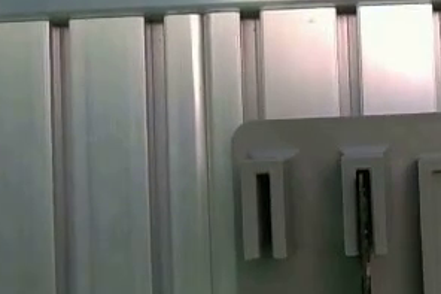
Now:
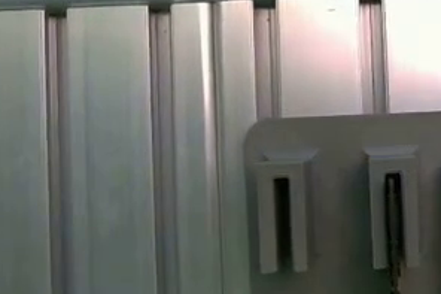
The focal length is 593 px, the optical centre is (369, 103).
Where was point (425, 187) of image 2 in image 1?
[393, 182]
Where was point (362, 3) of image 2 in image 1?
[339, 15]
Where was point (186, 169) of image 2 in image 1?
[179, 166]
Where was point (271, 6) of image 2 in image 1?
[256, 18]
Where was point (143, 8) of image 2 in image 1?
[139, 19]
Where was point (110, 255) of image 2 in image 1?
[109, 245]
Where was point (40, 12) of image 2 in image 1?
[45, 23]
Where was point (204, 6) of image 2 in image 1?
[195, 18]
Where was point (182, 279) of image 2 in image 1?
[175, 267]
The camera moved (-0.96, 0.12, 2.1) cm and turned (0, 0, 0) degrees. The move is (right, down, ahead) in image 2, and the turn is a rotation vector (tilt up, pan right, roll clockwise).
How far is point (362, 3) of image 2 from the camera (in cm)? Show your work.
In image 1: (339, 15)
Lens distortion: small
Without the rotation = (339, 15) rotated by (0, 0, 0) degrees = (339, 15)
Disparity in x = 339 - 362 = -23 px
Pixels from centre = 339 - 369 = -30 px
Depth = (focal length * move right - pixels from centre * move ahead) / disparity = (593 * (-0.96) - (-30) * 2.1) / (-23) = (-569.28 - (-63)) / (-23) = -506.28 / (-23) = 22.0 cm
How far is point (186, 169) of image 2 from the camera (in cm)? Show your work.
In image 1: (179, 166)
Lens distortion: small
Without the rotation = (179, 166) rotated by (0, 0, 0) degrees = (179, 166)
Disparity in x = 179 - 186 = -7 px, too small to triangulate
Depth by eye ~ 21.7 cm
